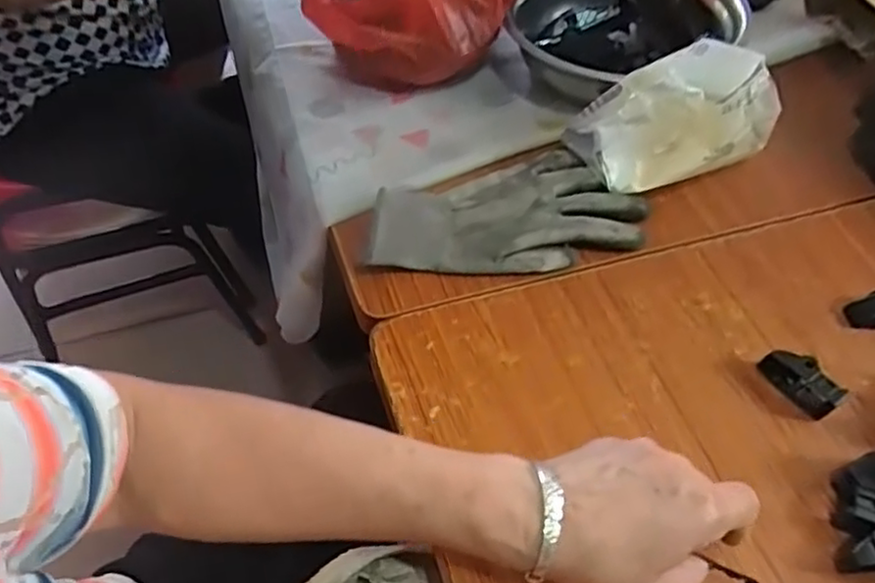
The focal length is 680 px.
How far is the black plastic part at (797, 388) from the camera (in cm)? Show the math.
Endpoints: (770, 351), (834, 409)
Real size ≈ 5.7 cm
Size in pixels = √((834 − 770)² + (409 − 351)²) = 86 px
Depth = focal length × real size ÷ size in pixels = 680 × 5.7 ÷ 86 = 45.1 cm
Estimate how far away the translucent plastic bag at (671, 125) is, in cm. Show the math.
Endpoints: (570, 150), (764, 56)
Real size ≈ 16.5 cm
Size in pixels = √((764 − 570)² + (150 − 56)²) = 216 px
Depth = focal length × real size ÷ size in pixels = 680 × 16.5 ÷ 216 = 51.9 cm
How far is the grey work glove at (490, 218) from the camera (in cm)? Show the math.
Endpoints: (367, 265), (645, 200)
Real size ≈ 21.8 cm
Size in pixels = √((645 − 367)² + (265 − 200)²) = 285 px
Depth = focal length × real size ÷ size in pixels = 680 × 21.8 ÷ 285 = 52.0 cm
